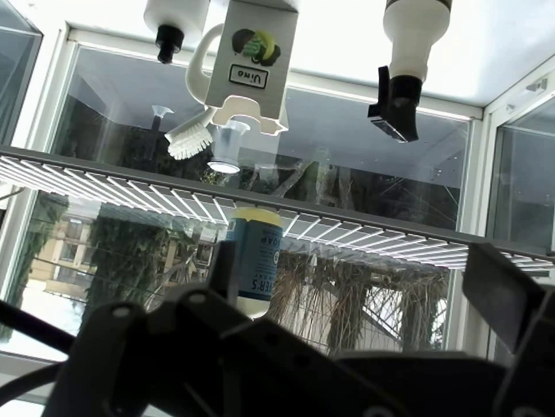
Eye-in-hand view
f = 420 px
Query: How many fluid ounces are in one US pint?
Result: 16 US fluid ounces
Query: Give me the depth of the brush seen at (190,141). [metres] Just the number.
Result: 0.608
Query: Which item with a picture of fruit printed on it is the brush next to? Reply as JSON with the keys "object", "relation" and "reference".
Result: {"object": "brush", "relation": "next to", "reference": "box with a fruit picture"}
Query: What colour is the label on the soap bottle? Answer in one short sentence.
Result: The label is blue.
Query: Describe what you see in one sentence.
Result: My dark gripper is in front of a wire shelf by a window, with a soap bottle, a brush, a printed box and other bottles in view, and trees and a building outside.
